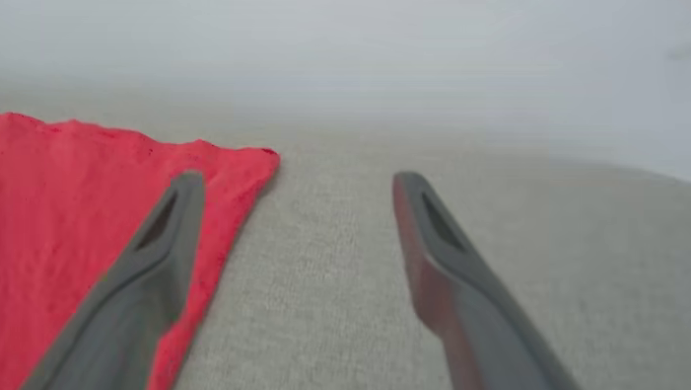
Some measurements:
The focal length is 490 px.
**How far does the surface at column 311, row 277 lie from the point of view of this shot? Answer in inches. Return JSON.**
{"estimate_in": 11.6}

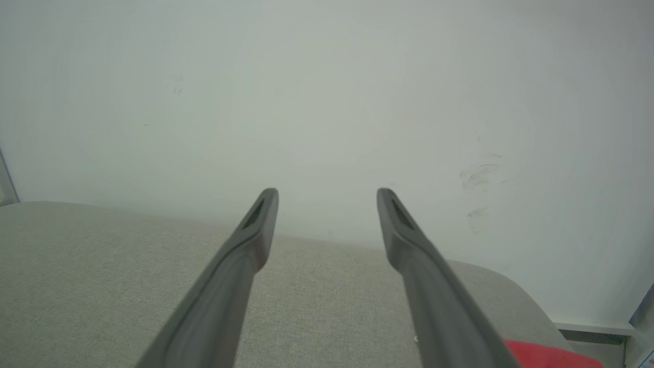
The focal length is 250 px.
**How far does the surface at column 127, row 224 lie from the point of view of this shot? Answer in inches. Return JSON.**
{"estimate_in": 18.8}

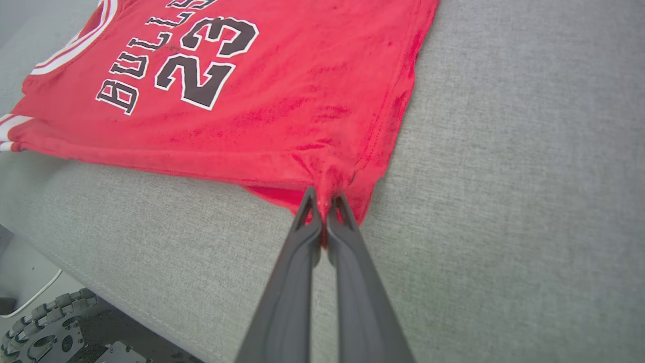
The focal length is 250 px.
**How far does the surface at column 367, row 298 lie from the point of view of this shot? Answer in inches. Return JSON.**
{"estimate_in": 2.3}

